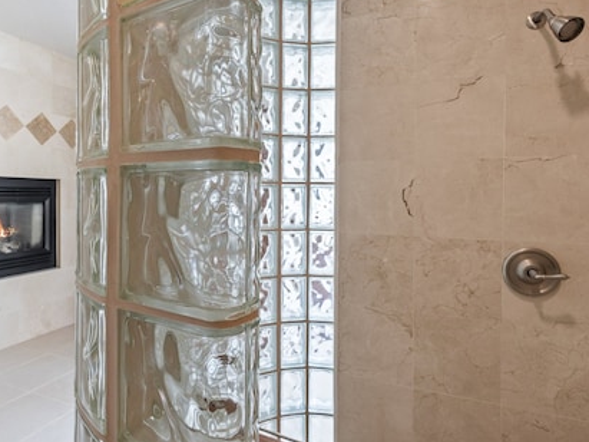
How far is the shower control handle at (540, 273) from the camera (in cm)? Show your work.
Edge pixels: (502, 276), (569, 276)
True span ~ 18.3 cm
Span in the image = 569 - 502 = 67 px
Focal length ~ 390 px
Depth = focal length * true span / span in the image = 390 * 18.3 / 67 = 106.5 cm
